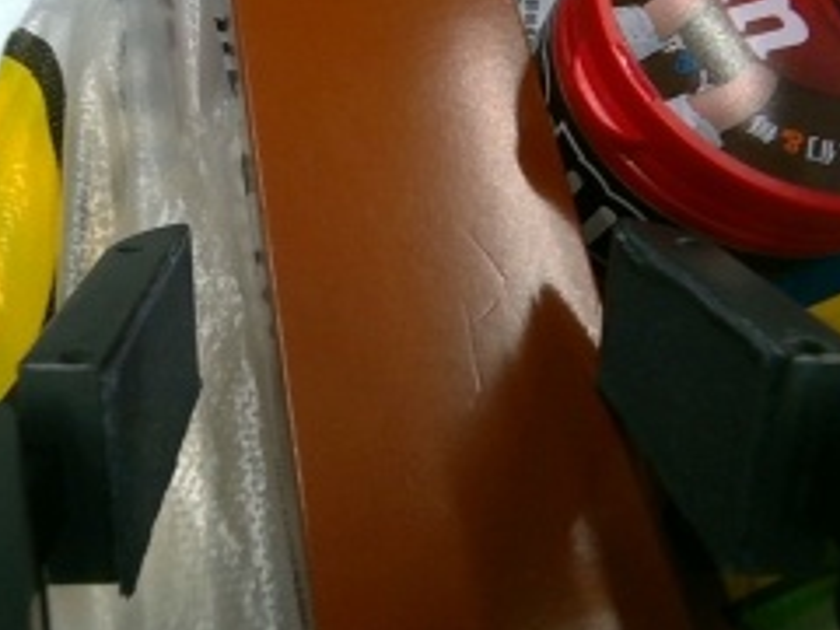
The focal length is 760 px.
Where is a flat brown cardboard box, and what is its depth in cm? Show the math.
Pixel: (400, 243)
Endpoints: (271, 252), (573, 214)
Size in pixels = sqrt((573 - 271)**2 + (252 - 214)**2) = 304 px
True size ~ 4.6 cm
Depth = focal length * true size / size in pixels = 760 * 4.6 / 304 = 11.5 cm
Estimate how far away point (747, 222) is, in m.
0.104
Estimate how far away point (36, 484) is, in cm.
6.6
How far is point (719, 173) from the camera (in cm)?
9.9
